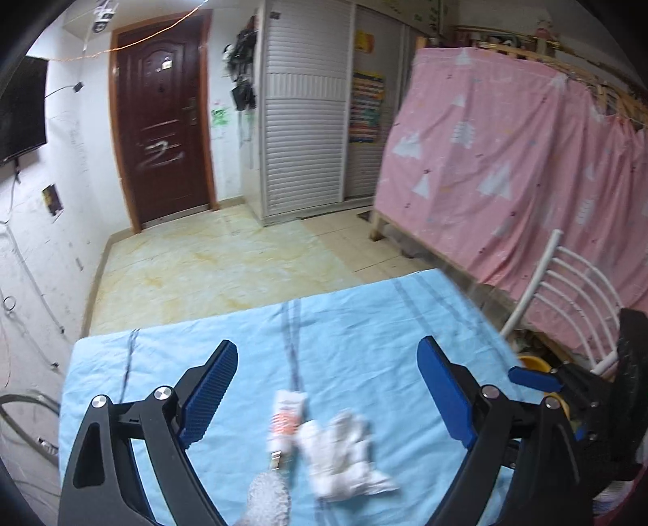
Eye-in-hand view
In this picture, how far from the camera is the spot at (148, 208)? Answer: 6.2 feet
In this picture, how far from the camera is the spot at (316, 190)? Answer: 6.7 feet
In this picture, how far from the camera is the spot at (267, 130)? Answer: 5.0 feet
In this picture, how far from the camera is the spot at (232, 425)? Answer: 0.6 feet
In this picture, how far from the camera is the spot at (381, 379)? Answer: 0.8 feet
